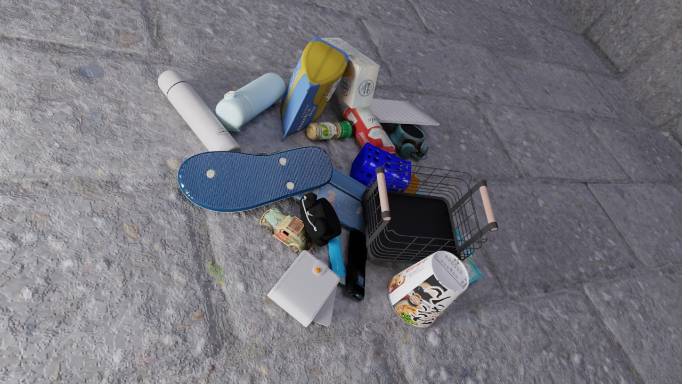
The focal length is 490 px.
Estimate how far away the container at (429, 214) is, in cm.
97.5
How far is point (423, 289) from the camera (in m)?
0.879
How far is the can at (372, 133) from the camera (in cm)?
118.6
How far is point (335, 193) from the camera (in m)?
1.005
